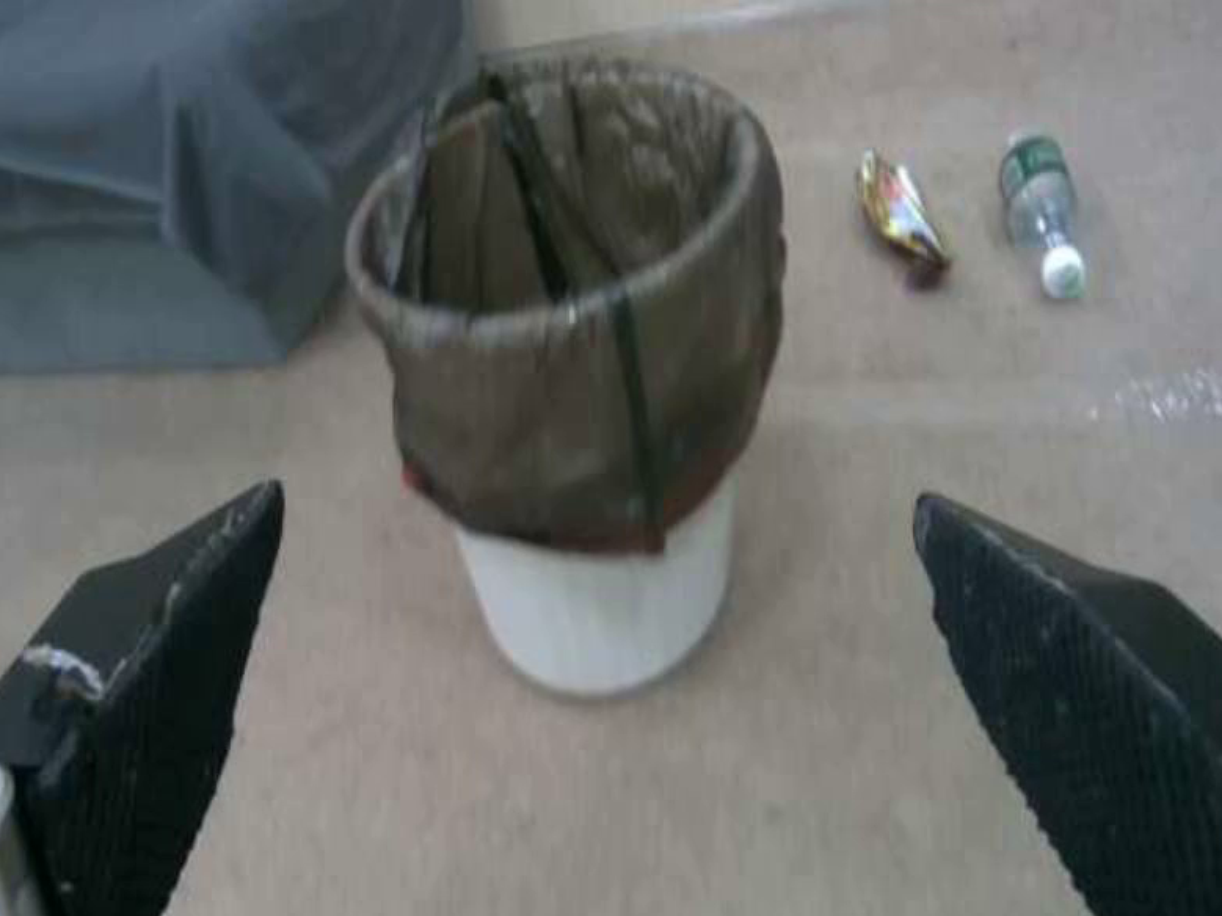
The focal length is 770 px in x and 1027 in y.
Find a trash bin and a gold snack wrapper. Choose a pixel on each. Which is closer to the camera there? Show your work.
Trash bin: at (568, 262), depth ≈ 61.3 cm
Gold snack wrapper: at (891, 199), depth ≈ 83.8 cm
Comparison: 61.3 < 83.8
Closer to the camera: trash bin
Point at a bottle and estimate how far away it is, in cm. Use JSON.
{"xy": [1039, 192], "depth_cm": 73.4}
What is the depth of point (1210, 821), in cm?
6.9
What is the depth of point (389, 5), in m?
1.052
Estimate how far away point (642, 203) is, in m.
0.564
